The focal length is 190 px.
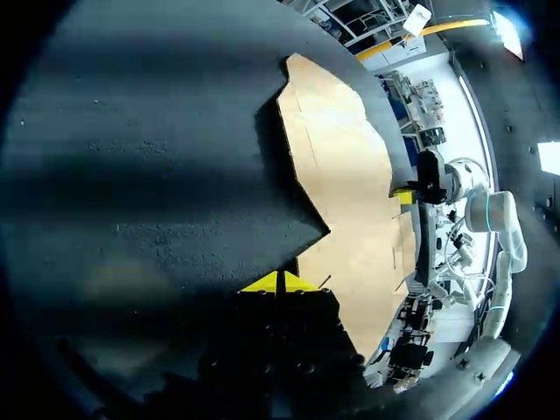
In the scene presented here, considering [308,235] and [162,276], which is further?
[308,235]

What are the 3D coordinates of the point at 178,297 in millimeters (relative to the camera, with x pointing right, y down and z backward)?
(-47, 42, -67)

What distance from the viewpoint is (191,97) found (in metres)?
0.082

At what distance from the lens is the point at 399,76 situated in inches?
110.47

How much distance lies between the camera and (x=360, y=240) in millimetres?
180

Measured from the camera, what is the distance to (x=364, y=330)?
17.6 cm

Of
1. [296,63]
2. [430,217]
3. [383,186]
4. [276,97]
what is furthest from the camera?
[430,217]

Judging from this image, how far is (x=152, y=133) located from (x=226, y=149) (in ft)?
0.136

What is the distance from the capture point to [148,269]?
0.200 ft

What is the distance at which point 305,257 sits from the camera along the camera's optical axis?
4.76 inches

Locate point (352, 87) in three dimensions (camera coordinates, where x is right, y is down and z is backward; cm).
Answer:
(12.6, -21.0, -26.2)

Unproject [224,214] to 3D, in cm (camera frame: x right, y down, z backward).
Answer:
(-2.9, 0.5, -9.0)

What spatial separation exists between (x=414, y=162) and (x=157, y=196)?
15.149ft

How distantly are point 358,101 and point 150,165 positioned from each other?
0.301 metres

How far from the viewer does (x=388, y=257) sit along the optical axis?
23.9cm

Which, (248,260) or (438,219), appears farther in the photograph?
(438,219)

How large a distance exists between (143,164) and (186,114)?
0.036 metres

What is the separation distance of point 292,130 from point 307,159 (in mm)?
24

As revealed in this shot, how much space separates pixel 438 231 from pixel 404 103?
301.6 cm

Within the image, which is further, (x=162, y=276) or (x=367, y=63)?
(x=367, y=63)

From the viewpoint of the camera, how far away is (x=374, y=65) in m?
2.784

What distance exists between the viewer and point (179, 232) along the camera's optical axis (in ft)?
0.242

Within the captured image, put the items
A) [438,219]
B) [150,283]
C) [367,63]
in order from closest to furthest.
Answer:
[150,283] → [367,63] → [438,219]
